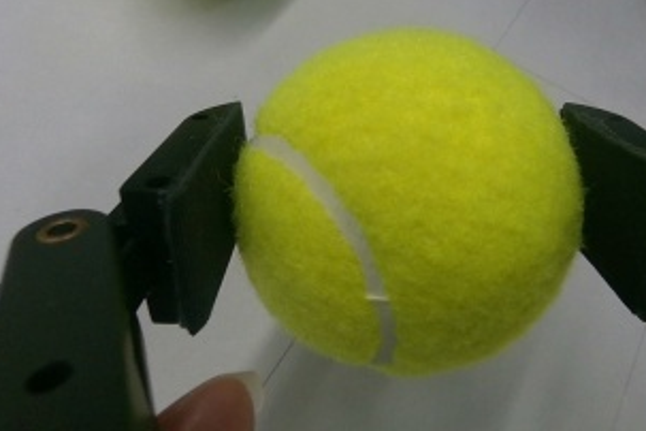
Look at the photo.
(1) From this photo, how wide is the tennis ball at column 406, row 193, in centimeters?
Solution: 6.7 cm.
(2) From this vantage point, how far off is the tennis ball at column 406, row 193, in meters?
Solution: 0.075 m.
